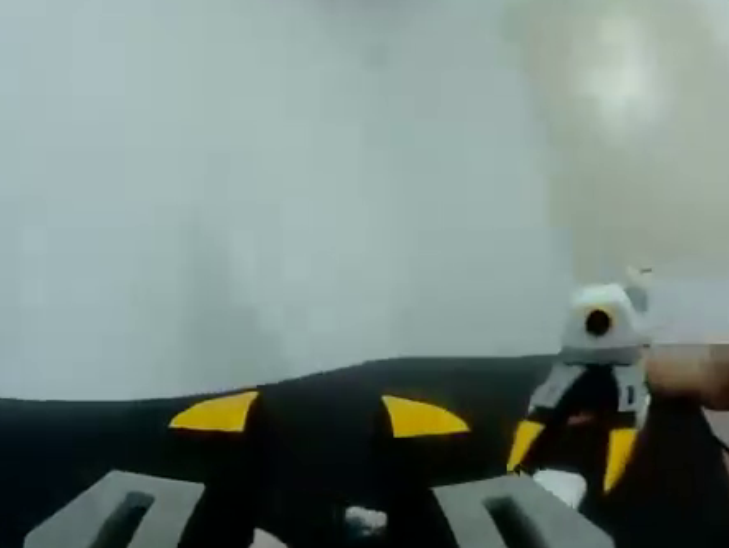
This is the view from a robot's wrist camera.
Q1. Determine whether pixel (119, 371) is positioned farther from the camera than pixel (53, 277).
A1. Yes.

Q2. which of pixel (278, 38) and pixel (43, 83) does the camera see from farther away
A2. pixel (278, 38)

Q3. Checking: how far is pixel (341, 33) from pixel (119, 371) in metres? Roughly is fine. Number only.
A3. 1.06

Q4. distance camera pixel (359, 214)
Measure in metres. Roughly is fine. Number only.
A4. 0.88

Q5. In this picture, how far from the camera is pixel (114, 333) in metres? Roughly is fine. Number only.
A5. 0.44

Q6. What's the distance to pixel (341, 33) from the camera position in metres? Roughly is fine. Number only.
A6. 0.89

